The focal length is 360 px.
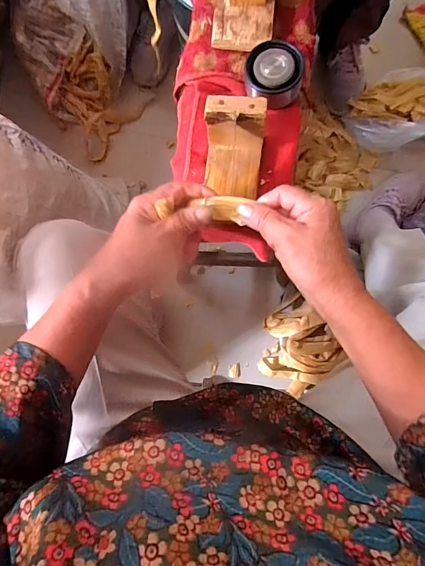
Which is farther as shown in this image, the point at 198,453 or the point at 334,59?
the point at 334,59

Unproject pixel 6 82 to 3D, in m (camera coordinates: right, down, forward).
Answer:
(-0.572, -0.556, 1.006)

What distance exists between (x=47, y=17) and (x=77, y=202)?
0.499 m

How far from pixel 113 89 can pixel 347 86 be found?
562mm

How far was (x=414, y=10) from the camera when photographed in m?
0.896

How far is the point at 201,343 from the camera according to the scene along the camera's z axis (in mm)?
820

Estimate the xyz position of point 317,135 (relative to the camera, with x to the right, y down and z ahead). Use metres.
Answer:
(0.246, -0.344, 0.847)

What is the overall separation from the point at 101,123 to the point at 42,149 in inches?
14.11

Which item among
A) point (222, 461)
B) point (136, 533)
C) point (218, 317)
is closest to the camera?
point (136, 533)

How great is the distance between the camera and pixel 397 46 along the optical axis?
954mm

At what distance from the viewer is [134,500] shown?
217 millimetres

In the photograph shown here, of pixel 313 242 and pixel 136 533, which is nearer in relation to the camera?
pixel 136 533

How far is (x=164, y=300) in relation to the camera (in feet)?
2.686

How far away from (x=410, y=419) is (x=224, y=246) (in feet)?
1.956

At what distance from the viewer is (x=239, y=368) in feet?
2.636

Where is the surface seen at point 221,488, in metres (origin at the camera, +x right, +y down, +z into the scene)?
(0.006, 0.131, 0.231)

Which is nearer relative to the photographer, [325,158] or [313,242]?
[313,242]

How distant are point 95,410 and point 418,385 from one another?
32.1 centimetres

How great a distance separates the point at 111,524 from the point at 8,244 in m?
0.377

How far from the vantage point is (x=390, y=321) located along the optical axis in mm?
289

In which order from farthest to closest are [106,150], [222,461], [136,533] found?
[106,150], [222,461], [136,533]

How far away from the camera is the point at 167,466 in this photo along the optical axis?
0.776ft

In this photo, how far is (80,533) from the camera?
193 millimetres
